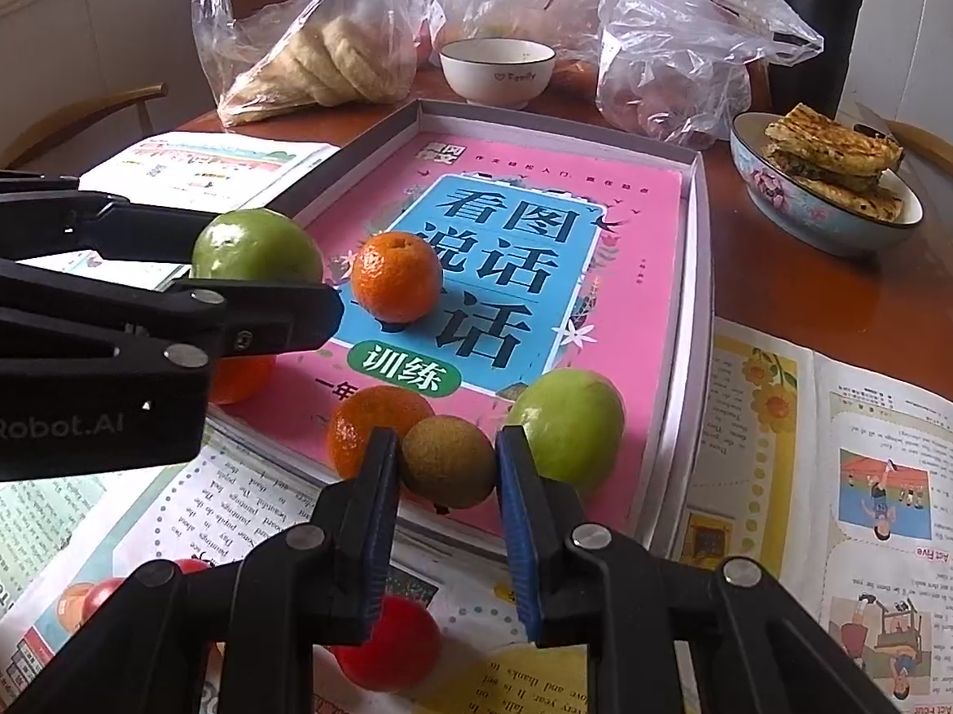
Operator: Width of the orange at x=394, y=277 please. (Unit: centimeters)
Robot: Around 4.3cm
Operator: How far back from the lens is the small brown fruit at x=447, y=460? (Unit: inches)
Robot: Around 4.3in
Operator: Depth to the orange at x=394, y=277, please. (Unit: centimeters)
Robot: Around 21.1cm
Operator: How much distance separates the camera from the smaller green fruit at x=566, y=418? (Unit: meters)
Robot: Around 0.145m
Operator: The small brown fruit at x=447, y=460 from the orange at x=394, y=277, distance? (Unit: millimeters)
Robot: Around 114mm
